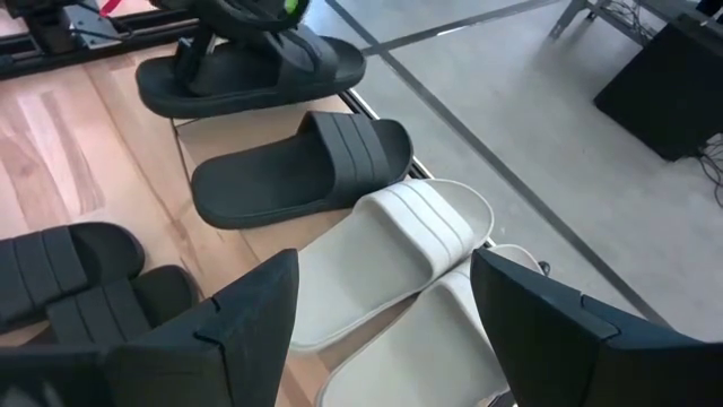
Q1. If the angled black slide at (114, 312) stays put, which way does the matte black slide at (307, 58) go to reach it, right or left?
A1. left

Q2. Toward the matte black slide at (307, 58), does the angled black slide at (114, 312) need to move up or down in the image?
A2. up

